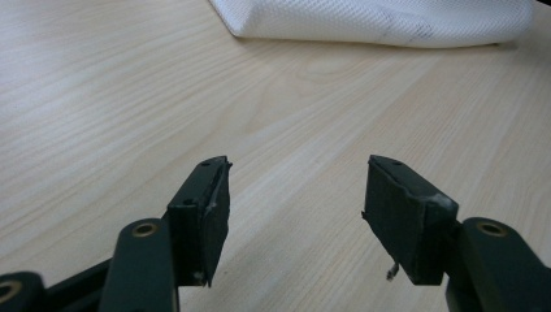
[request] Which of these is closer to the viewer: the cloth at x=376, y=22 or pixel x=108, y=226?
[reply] Pixel x=108, y=226
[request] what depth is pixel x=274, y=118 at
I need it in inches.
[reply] 8.1 inches
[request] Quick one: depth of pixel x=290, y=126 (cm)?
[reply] 20.3 centimeters
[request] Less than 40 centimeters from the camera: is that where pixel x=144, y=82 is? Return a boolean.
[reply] True
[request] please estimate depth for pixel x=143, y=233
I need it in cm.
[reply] 6.6 centimeters
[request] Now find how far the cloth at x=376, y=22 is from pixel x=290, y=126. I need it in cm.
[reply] 16.4 centimeters
